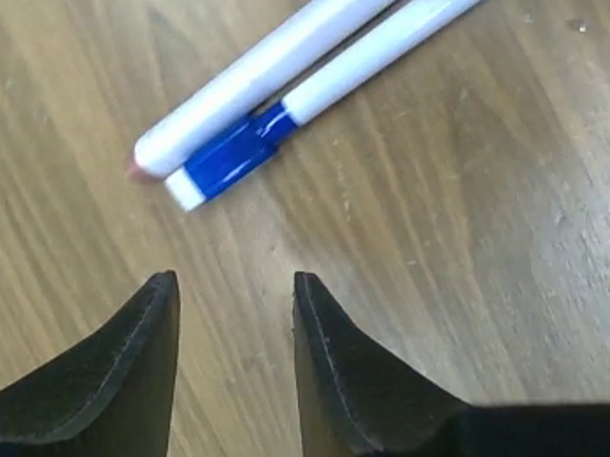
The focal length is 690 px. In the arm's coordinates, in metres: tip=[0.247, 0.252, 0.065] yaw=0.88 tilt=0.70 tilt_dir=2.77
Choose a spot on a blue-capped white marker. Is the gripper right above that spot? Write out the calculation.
Blue-capped white marker: at (248, 142)
Where the gripper would land: (285, 229)
Offset right in the picture ≈ -0.007 m
Offset up in the picture ≈ 0.026 m
Picture right, in the arm's axes = (cos(yaw), sin(yaw)) = (cos(0.88), sin(0.88)) = (0.637, 0.771)
Picture up, in the arm's axes = (-sin(yaw), cos(yaw)) = (-0.771, 0.637)
Move = offset right × picture right + offset up × picture up = -0.007 × (0.637, 0.771) + 0.026 × (-0.771, 0.637) = (-0.025, 0.011) m
Goal = tip + move = (0.247, 0.252) + (-0.025, 0.011) = (0.222, 0.263) m
Length of the move = √((-0.025)² + 0.011²) = 0.027 m
Lined up (within 0.02 m)? 0.027 ≥ 0.02, so no
